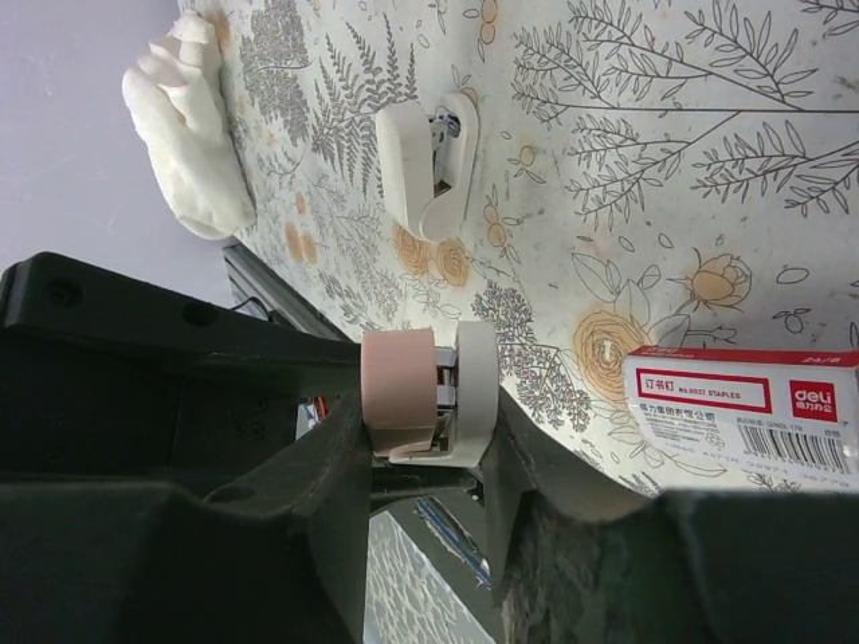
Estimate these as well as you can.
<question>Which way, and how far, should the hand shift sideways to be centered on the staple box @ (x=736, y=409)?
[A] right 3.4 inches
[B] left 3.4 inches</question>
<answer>A</answer>
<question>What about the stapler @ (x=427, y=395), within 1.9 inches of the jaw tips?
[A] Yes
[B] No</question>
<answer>A</answer>
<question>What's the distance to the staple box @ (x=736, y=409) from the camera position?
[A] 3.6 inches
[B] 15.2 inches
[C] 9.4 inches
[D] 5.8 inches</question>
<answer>D</answer>
